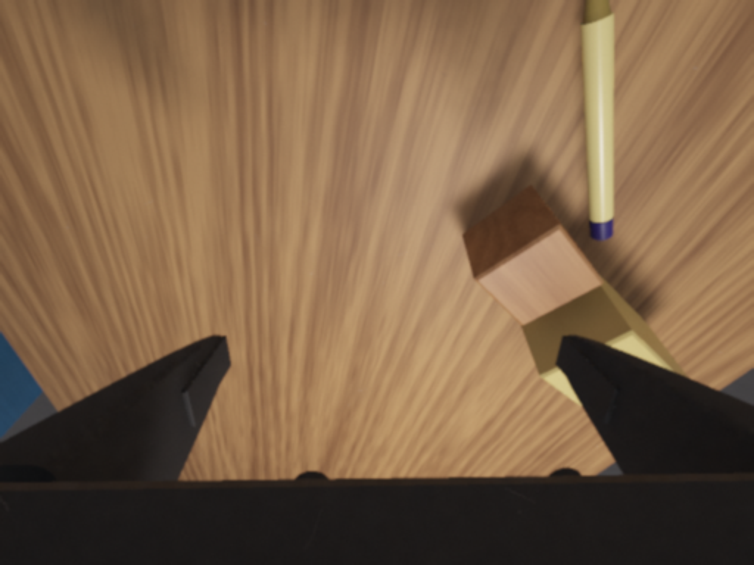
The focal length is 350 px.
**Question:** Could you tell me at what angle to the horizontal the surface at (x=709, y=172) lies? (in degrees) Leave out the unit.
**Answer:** 0

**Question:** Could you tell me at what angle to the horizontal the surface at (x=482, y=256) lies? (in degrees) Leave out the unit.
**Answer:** 90

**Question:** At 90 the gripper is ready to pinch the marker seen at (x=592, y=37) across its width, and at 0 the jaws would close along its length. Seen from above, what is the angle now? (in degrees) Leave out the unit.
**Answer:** 66

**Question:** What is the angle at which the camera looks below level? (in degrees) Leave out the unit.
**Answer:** 51

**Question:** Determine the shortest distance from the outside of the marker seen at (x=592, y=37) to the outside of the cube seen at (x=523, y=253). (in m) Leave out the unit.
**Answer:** 0.008

